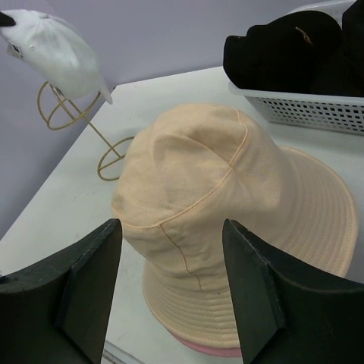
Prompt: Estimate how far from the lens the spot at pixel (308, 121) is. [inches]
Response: 20.0in.

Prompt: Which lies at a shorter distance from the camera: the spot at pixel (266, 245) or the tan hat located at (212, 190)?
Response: The spot at pixel (266, 245) is nearer.

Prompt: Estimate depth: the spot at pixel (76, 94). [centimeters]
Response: About 55.2cm from the camera.

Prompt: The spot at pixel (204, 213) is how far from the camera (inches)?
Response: 9.1in.

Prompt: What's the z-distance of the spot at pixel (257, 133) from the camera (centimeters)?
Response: 26.2cm.

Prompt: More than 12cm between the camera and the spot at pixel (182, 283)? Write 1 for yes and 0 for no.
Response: 1

